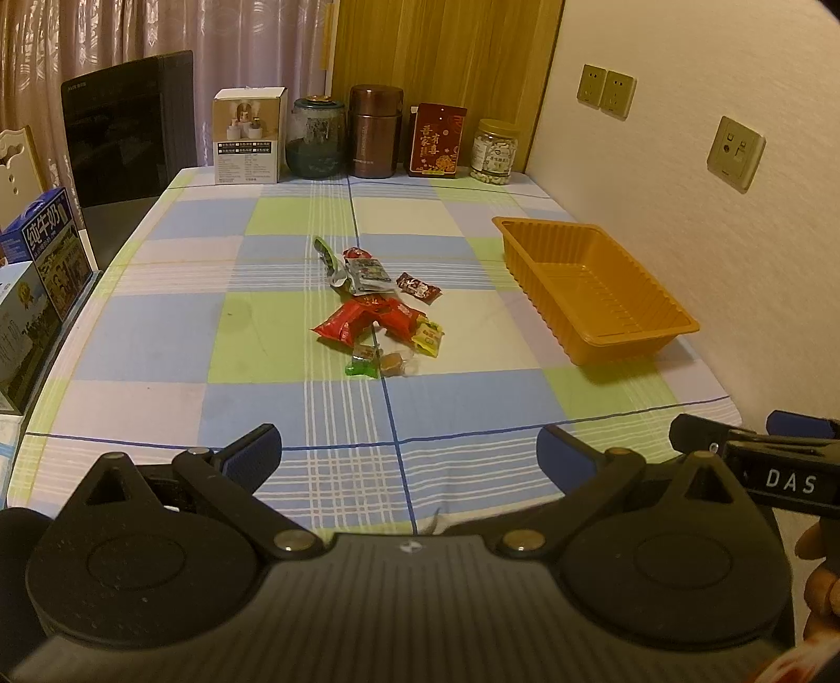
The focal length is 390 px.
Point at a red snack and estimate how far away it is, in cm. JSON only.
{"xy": [351, 319], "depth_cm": 40.3}
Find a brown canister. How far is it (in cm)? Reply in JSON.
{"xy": [374, 112], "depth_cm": 68.8}
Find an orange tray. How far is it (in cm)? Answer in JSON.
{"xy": [599, 302], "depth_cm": 53.3}
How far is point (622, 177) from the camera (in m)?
0.61
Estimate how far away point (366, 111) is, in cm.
68.8
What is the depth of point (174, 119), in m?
0.74
